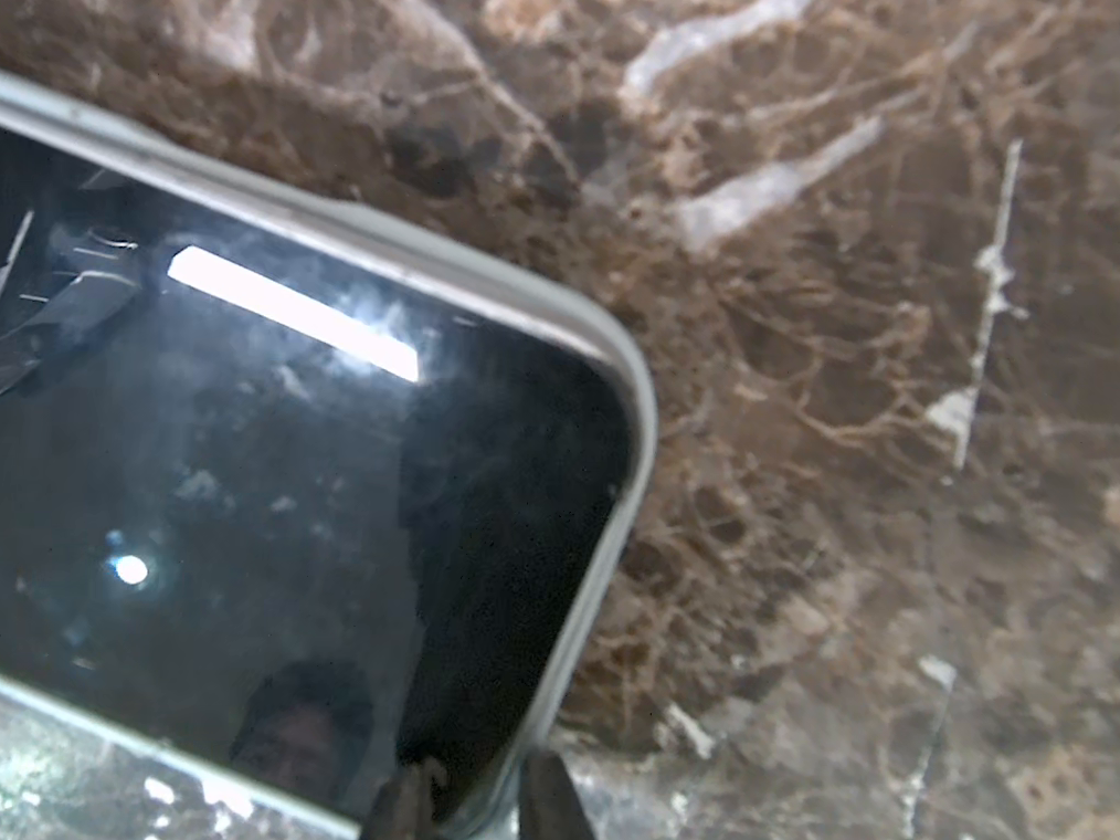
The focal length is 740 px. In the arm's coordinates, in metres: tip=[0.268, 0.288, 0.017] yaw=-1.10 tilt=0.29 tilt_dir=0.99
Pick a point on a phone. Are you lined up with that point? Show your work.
Phone: pixel (178, 444)
Spot straight below the gripper: (470, 783)
Gap right in the image ≈ -0.036 m
Gap up in the image ≈ 0.042 m
Image right, in the arm's axes = (cos(yaw), sin(yaw)) = (cos(-1.10), sin(-1.10)) = (0.454, -0.891)
Image up, in the arm's axes = (-sin(yaw), cos(yaw)) = (0.891, 0.454)
Move = gap right × image right + gap up × image up = -0.036 × (0.454, -0.891) + 0.042 × (0.891, 0.454) = (0.021, 0.051) m
Goal = tip + move = (0.268, 0.288) + (0.021, 0.051) = (0.289, 0.339) m
Length of the move = √(0.021² + 0.051²) = 0.055 m
Lined up (within 0.02 m)? 0.055 ≥ 0.02, so no
